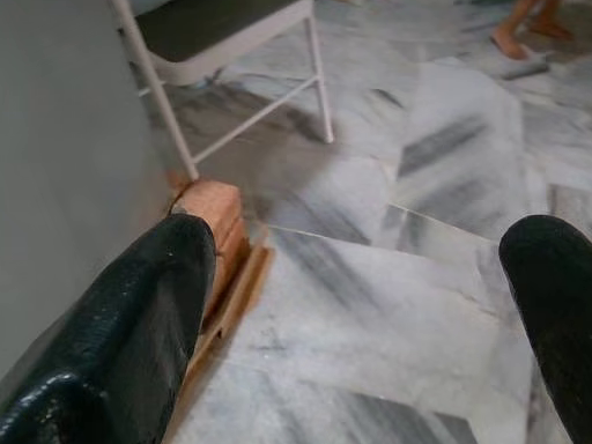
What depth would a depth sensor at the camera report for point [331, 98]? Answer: 133.3 cm
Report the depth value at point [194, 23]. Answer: 81.5 cm
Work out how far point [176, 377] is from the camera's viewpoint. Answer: 8.2 cm
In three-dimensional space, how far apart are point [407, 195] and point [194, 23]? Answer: 59.3 cm
